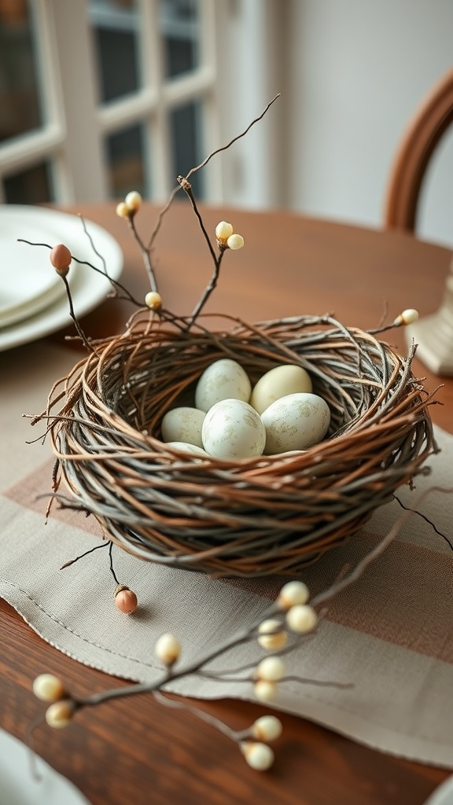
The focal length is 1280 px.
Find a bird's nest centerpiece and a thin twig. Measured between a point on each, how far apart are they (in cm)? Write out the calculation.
Bird's nest centerpiece: at (227, 488), depth ≈ 74.1 cm
Thin twig: at (202, 165), depth ≈ 83.0 cm
Offset in the image plane ≈ 20.5 cm
Depth offset = 83.0 - 74.1 = 8.9 cm
Straight-line distance = sqrt(offset in the image plane^2 + depth offset^2) = sqrt(20.5^2 + 8.9^2) = 22.3 cm
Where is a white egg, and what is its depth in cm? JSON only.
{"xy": [295, 423], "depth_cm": 86.2}
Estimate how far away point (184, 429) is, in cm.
88.6
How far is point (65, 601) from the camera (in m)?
0.84
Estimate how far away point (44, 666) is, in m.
0.80
